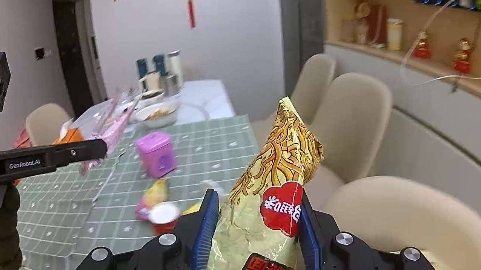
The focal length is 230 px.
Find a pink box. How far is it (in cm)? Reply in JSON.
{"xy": [154, 148], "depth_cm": 51.0}
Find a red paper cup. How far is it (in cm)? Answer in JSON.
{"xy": [163, 216], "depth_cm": 32.8}
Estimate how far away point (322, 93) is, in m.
1.214
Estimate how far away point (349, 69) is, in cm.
115.5
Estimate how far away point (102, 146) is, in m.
0.182
